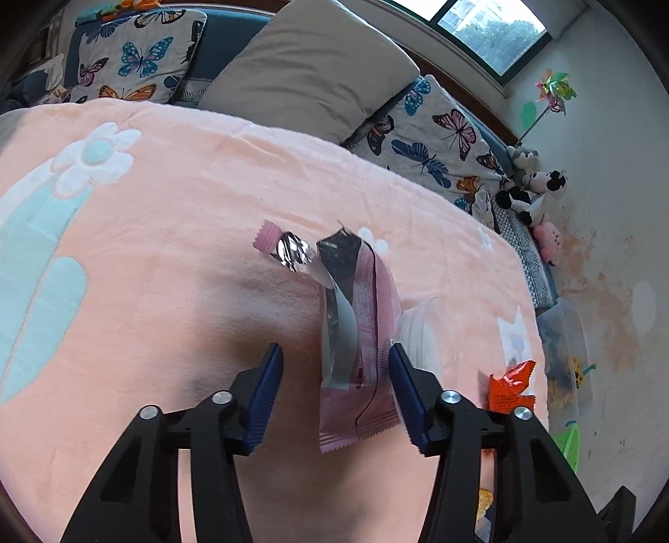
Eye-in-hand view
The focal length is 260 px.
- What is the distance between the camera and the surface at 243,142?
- 19.2 cm
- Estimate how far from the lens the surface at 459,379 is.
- 18.7 cm
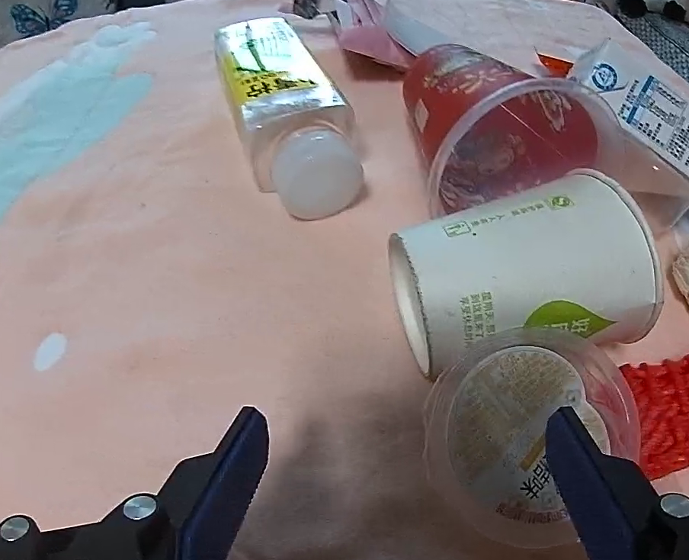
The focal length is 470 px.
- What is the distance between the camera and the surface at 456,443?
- 12.4 cm
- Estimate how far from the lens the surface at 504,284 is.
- 13.7 cm
